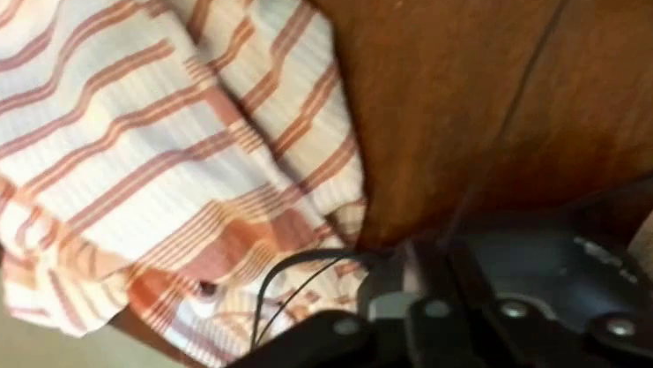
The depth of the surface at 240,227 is 36 centimeters.
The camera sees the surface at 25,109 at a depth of 36 centimeters.
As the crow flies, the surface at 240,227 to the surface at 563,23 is 19 centimeters.
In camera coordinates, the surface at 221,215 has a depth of 35 centimeters.
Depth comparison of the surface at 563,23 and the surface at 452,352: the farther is the surface at 563,23.
